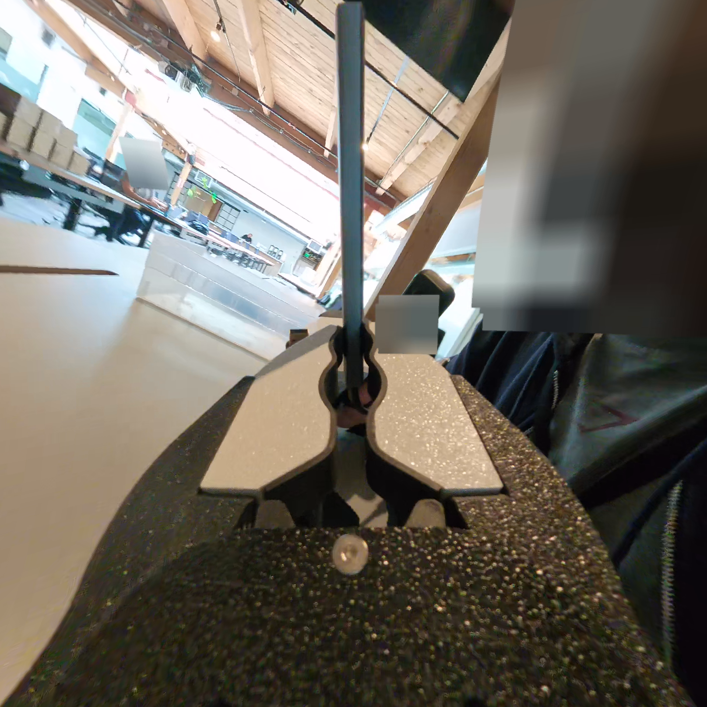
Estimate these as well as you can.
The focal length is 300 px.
For this image, determine the depth of the point at (126,675).
Answer: 3.7 cm
Looking from the camera, how much further away is the point at (166,343) than the point at (27,458)?
Answer: 20.8 cm
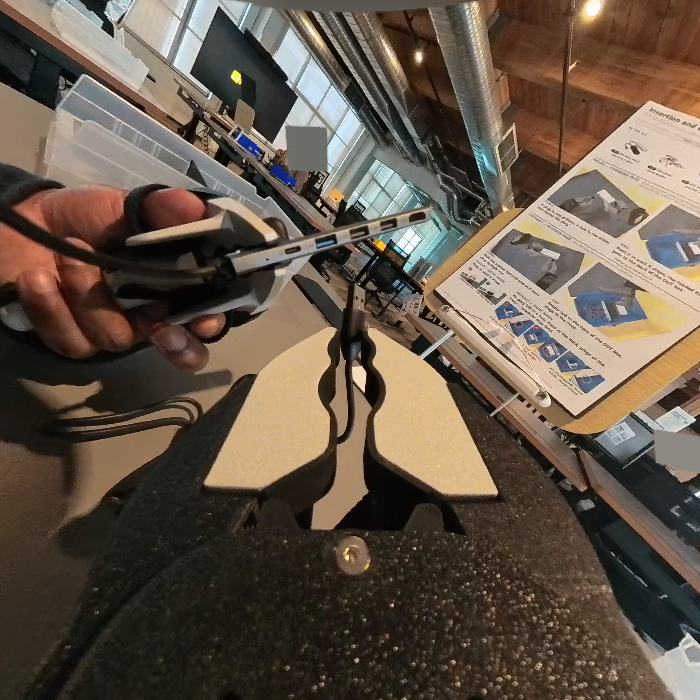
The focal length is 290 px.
For this image, determine the depth of the point at (284,186).
Answer: 286.9 cm
Looking from the camera, how much further away is the point at (122,75) than the point at (430,451)?
Answer: 126.6 cm
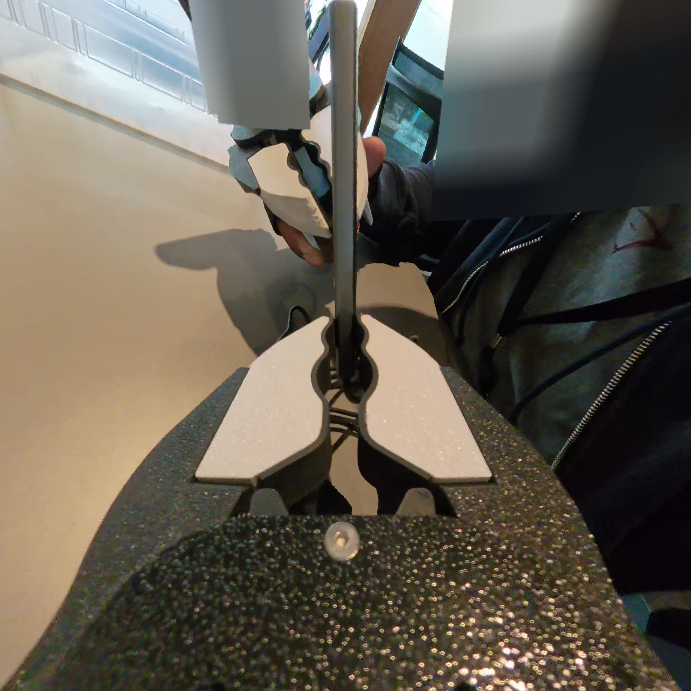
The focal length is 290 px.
For this image, determine the depth of the point at (655,358).
Answer: 19.3 cm
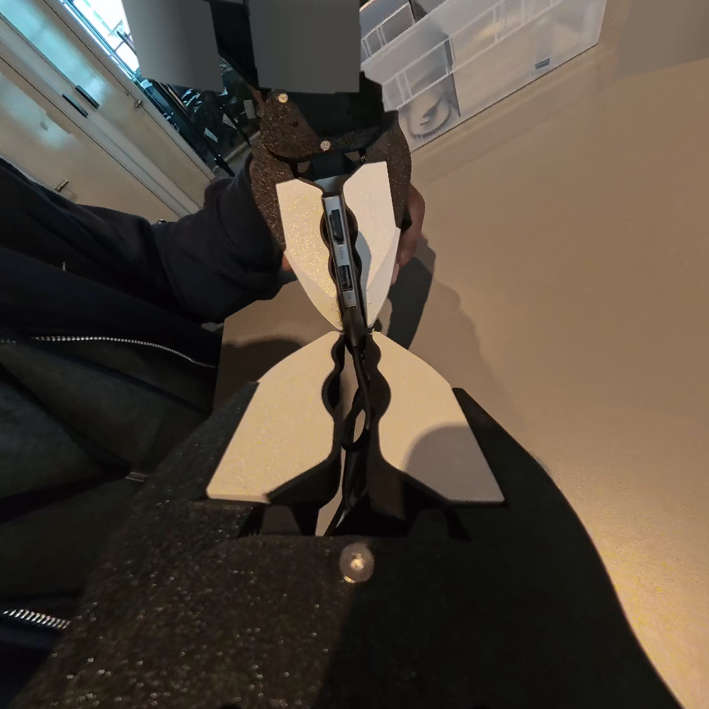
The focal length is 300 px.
For this image, determine the depth of the point at (708,363).
Answer: 14.4 cm
